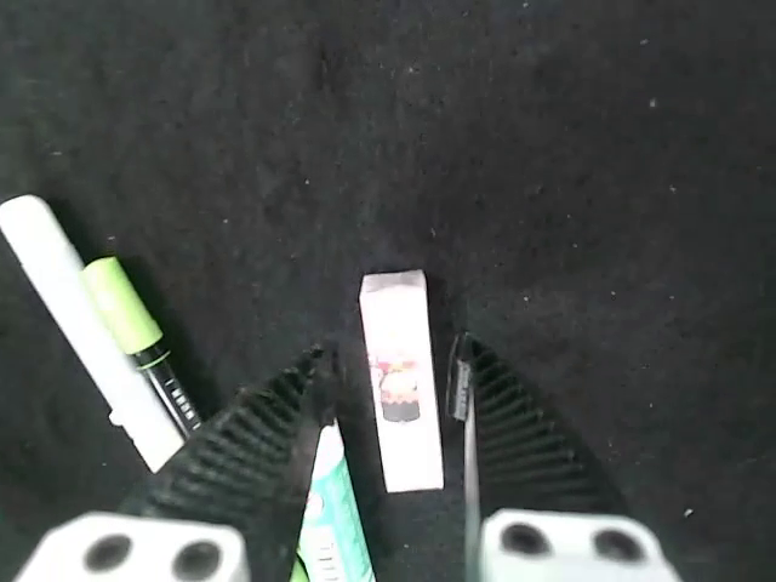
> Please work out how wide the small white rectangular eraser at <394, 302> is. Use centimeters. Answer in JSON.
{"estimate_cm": 1.6}
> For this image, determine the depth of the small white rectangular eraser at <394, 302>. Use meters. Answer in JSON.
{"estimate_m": 0.133}
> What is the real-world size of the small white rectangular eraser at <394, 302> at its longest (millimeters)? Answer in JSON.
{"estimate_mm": 62}
